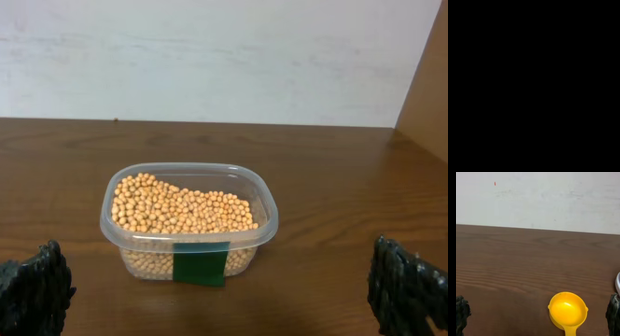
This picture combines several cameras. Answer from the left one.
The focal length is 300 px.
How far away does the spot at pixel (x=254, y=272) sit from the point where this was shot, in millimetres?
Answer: about 308 mm
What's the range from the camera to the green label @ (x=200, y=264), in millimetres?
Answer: about 264 mm
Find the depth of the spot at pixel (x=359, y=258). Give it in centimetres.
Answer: about 34 cm
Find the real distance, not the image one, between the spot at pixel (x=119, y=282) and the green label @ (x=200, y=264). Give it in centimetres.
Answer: about 8 cm
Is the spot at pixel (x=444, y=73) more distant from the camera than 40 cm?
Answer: yes
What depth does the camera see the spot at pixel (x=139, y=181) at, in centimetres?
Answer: about 30 cm
